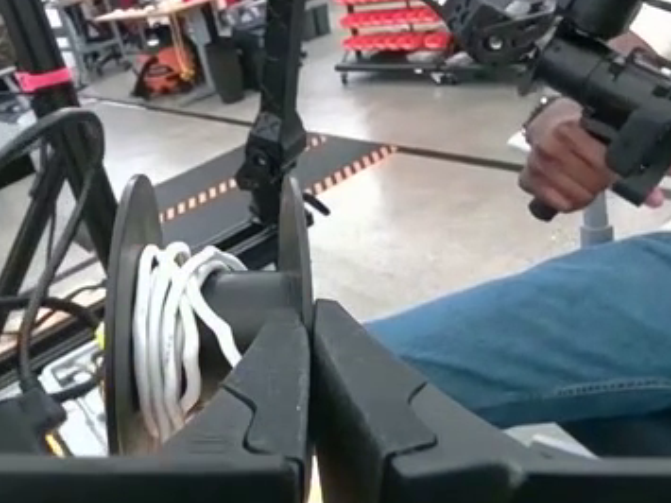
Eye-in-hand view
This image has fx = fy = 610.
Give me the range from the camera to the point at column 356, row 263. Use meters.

About 2.252 m.

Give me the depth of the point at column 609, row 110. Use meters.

About 0.496 m.

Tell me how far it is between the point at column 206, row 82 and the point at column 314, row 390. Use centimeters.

About 534.9 cm.

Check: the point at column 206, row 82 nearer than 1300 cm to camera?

Yes.

